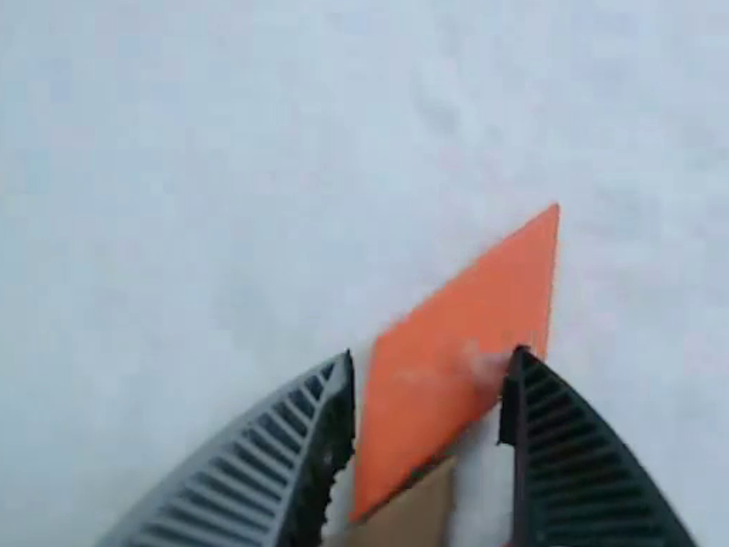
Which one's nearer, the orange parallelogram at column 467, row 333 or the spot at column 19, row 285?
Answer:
the orange parallelogram at column 467, row 333
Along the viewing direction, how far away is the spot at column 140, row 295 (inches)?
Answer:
5.9 inches
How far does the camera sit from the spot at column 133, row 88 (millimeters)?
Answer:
162 millimeters
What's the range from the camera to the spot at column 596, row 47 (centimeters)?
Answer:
14.9 centimeters
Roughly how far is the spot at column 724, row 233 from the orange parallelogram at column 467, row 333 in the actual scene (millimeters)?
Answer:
60 millimeters
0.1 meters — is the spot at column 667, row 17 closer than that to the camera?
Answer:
no
